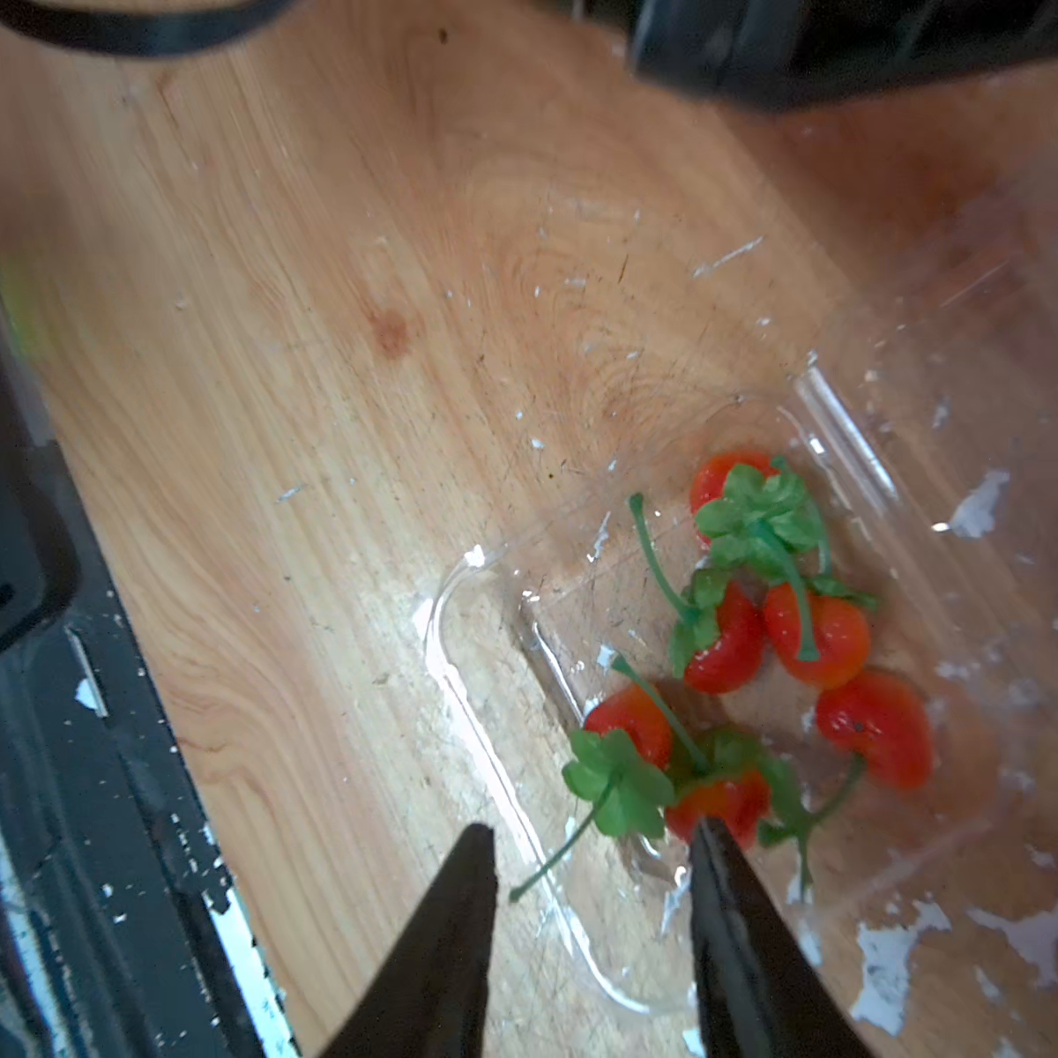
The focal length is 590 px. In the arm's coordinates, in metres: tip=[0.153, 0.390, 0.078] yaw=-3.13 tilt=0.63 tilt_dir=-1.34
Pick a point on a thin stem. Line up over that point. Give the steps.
Thin stem: pixel (622, 666)
Going straight down, the gripper lands at: (631, 787)
Gap right in the image ≈ -0.005 m
Gap up in the image ≈ 0.023 m
Image right, in the arm's axes = (cos(yaw), sin(yaw)) = (cos(-3.13), sin(-3.13)) = (-1.000, -0.012)
Image up, in the arm's axes = (-sin(yaw), cos(yaw)) = (0.012, -1.000)
Move = gap right × image right + gap up × image up = -0.005 × (-1.000, -0.012) + 0.023 × (0.012, -1.000) = (0.005, -0.023) m
Target = tip + move = (0.153, 0.390) + (0.005, -0.023) = (0.158, 0.367) m
Length of the move = √(0.005² + (-0.023)²) = 0.024 m
Lined up before moving (within 0.02 m)? 0.024 ≥ 0.02, so no
